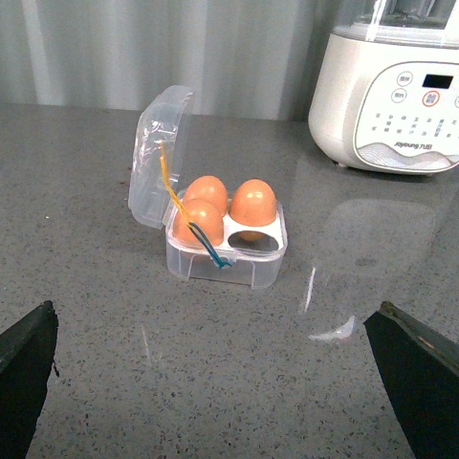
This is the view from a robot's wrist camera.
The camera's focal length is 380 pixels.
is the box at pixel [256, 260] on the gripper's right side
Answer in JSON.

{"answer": true}

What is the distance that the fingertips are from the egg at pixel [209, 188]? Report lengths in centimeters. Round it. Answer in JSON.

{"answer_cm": 24}

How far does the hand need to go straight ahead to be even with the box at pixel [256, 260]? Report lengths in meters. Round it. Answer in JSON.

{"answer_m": 0.17}

